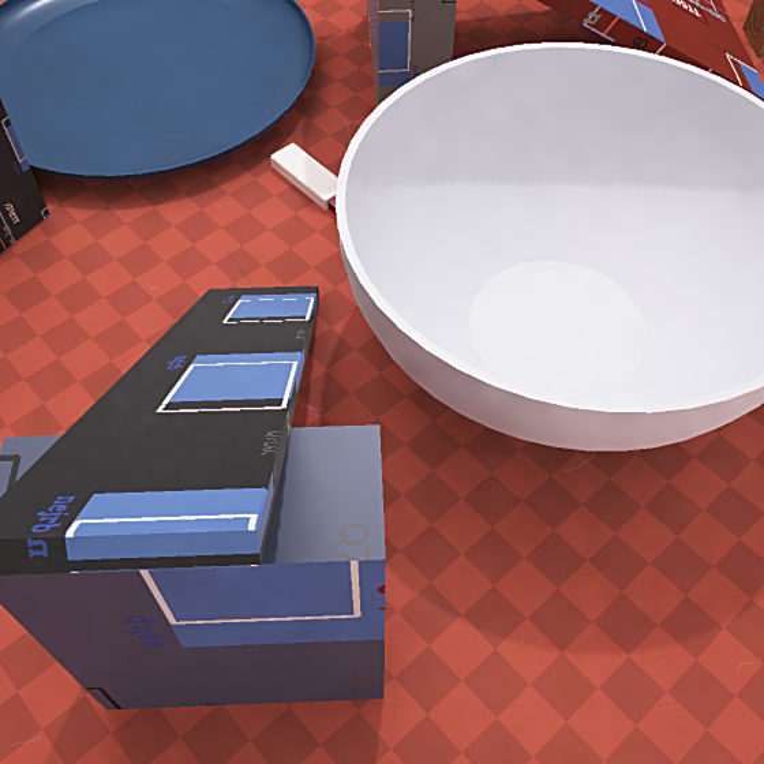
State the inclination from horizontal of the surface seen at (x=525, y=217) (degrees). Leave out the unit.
36

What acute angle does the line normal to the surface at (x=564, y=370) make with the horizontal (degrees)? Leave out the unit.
90

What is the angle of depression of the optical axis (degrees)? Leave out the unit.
55

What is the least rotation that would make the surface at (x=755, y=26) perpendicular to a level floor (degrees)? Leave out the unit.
0

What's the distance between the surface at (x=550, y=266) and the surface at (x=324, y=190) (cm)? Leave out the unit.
11.0

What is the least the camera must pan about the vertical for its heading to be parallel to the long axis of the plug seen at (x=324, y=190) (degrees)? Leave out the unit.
42

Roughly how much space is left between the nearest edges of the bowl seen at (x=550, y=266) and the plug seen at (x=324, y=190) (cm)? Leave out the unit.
4.1

